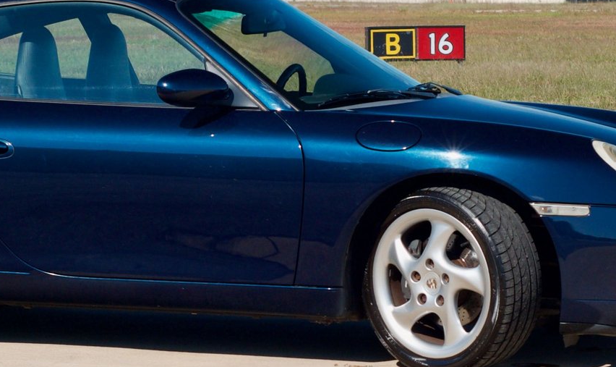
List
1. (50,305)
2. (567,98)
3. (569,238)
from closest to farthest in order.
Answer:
(569,238) → (50,305) → (567,98)

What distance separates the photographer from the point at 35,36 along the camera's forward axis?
613cm

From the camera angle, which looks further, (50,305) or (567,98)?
(567,98)

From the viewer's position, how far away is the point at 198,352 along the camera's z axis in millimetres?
6125

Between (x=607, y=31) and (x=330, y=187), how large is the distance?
60.9 meters

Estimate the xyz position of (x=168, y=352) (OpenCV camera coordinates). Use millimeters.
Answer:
(-550, 665, 6130)

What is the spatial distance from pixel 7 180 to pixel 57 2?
0.75 metres

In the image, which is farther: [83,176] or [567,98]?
[567,98]

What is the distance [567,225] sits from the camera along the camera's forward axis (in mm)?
5402

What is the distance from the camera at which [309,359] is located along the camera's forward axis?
5.97m

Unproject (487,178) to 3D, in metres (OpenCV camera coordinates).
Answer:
(0.62, -0.02, 5.48)

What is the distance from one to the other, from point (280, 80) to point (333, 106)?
0.24 metres

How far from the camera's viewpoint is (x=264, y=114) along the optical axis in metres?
5.72

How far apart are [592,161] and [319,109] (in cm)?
99

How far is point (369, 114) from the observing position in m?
5.70

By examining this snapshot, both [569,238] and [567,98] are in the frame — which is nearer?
[569,238]

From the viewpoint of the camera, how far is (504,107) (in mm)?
6032

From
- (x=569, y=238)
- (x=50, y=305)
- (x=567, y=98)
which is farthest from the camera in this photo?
(x=567, y=98)

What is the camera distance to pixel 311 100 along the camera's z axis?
5848 millimetres

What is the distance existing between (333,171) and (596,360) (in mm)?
1281

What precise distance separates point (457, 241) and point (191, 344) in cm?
136

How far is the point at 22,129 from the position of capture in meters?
5.94

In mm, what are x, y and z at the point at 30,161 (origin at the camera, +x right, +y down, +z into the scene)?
(-1052, -82, 5890)
